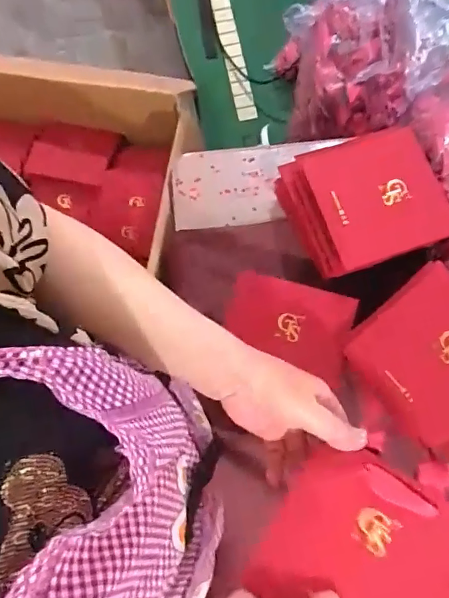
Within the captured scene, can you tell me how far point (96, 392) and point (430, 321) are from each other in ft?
1.185

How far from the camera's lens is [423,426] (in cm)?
47.4

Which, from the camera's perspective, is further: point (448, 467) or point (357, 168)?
point (357, 168)

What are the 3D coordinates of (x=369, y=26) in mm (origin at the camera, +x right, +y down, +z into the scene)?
(211, -388, 692)

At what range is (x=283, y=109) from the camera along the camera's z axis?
3.155 feet

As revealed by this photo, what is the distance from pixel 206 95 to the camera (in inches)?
40.86

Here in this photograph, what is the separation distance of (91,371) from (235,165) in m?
0.453

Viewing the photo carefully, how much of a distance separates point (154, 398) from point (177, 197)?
399 millimetres

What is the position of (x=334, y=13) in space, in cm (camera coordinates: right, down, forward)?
(17.0, -42.8, 73.5)

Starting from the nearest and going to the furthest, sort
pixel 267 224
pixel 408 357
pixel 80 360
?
pixel 80 360 < pixel 408 357 < pixel 267 224

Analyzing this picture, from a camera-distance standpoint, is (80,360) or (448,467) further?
(448,467)

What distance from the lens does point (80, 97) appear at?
916mm

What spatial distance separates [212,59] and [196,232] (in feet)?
1.945

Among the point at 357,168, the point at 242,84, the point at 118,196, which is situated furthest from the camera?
the point at 242,84

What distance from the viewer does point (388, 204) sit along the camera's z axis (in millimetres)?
537

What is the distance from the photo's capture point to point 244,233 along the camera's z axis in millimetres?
627

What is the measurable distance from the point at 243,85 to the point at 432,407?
0.791 m

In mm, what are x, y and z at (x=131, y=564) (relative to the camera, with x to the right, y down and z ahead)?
(-54, 157, 273)

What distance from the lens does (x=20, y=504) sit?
0.222m

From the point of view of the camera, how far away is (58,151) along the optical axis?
94.2cm

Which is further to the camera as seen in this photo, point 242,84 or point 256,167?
point 242,84

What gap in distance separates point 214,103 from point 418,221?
642 millimetres

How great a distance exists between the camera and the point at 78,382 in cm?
26.2
